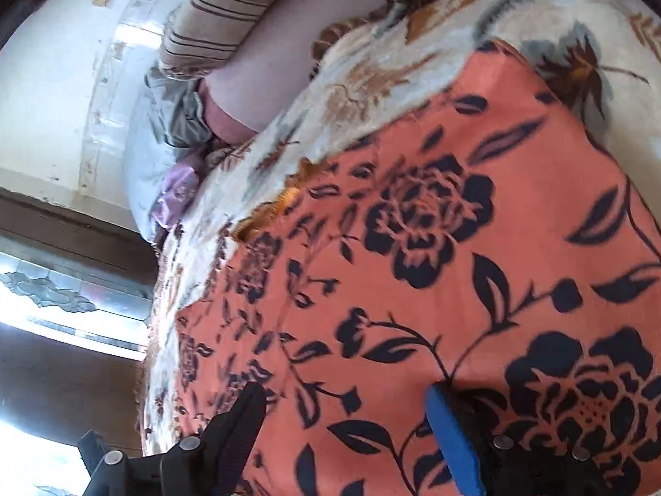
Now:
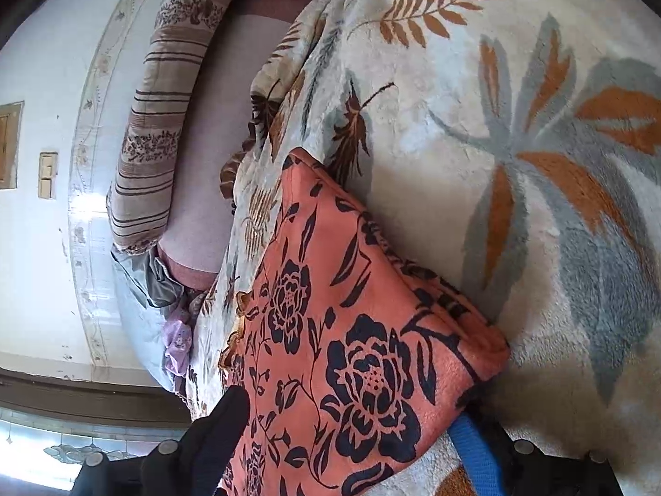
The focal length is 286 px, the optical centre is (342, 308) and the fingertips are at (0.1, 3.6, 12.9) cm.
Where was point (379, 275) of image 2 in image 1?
out of view
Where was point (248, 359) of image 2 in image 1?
[291, 247]
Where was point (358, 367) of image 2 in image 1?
[583, 387]
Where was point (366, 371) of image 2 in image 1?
[589, 397]
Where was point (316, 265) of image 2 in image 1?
[522, 188]
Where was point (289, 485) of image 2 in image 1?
[326, 467]
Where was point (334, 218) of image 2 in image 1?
[577, 149]
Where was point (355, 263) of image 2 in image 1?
[617, 231]
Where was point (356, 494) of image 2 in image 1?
out of view
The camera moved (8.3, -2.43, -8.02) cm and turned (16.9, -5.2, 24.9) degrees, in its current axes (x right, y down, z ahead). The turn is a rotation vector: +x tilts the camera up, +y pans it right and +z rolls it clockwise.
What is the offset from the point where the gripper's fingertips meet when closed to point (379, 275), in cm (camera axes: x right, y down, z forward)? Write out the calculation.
In image 1: out of view, so can't triangulate
Estimated depth ≈ 12.2 cm
Right of the camera = (x - centre x) × depth / focal length = (379 - 342) × 12.2 / 286 = 1.6 cm
Down from the camera = (y - centre y) × depth / focal length = (275 - 308) × 12.2 / 286 = -1.4 cm
From the fingertips = (right, down, depth) - fingertips = (1.6, -1.4, 12.2) - (0.1, 3.6, 12.9) = (1.5, -5.0, -0.7) cm
Between the fingers? no
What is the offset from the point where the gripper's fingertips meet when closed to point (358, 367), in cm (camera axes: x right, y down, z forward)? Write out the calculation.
In image 1: (583, 387)
Lens distortion: too large to triangulate
Estimated depth ≈ 13.3 cm
Right of the camera = (x - centre x) × depth / focal length = (358 - 342) × 13.3 / 286 = 0.7 cm
Down from the camera = (y - centre y) × depth / focal length = (367 - 308) × 13.3 / 286 = 2.7 cm
From the fingertips = (right, down, depth) - fingertips = (0.7, 2.7, 13.3) - (0.1, 3.6, 12.9) = (0.6, -0.9, 0.4) cm
Between the fingers? maybe
